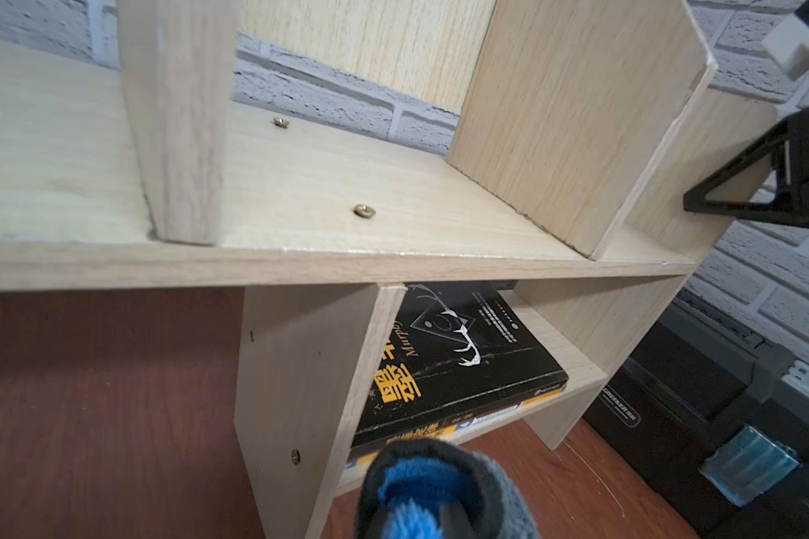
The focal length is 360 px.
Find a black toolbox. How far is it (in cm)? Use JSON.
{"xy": [746, 438], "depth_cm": 34.9}
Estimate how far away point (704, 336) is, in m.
0.387
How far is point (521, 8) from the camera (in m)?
0.213
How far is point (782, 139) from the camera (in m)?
0.260
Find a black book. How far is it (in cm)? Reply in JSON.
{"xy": [449, 360], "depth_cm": 25.1}
